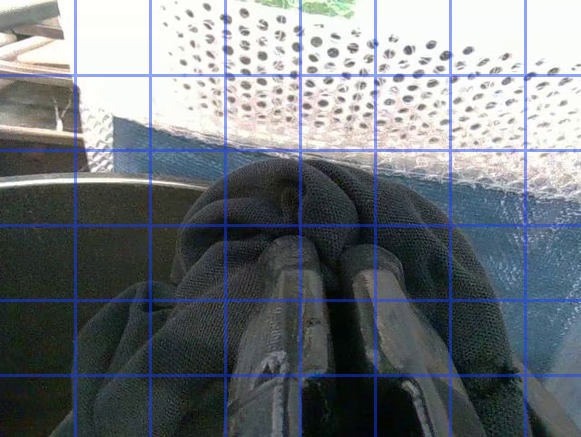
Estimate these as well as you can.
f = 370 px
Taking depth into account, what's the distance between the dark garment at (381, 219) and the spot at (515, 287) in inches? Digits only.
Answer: 7
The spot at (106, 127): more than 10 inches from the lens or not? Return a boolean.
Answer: false
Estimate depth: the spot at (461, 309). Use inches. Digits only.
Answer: 3
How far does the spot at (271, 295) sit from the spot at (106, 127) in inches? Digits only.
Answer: 7
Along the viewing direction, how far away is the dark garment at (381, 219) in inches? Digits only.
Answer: 4
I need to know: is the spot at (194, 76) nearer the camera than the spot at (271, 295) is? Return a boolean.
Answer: false
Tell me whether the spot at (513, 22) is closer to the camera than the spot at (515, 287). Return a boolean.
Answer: true
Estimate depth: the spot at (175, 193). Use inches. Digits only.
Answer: 7
